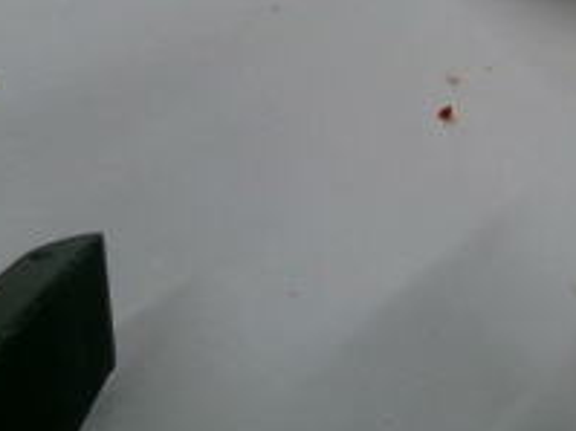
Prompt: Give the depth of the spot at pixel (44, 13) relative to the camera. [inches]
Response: 5.8

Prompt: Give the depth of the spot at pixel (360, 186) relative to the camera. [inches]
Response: 5.1

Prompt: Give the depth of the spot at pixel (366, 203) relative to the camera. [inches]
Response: 5.0

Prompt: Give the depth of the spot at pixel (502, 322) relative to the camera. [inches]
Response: 4.6

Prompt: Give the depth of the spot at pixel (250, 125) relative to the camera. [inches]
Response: 5.3

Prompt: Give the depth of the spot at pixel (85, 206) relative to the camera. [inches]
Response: 4.9

